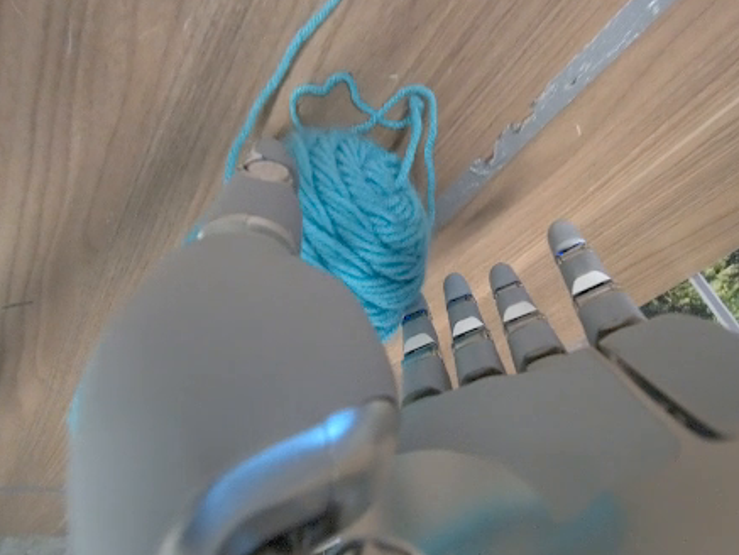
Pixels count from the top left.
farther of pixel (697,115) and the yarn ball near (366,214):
pixel (697,115)
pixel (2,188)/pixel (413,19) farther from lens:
pixel (2,188)
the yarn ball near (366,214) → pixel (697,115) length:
22.9 centimeters
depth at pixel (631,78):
19.5 centimeters
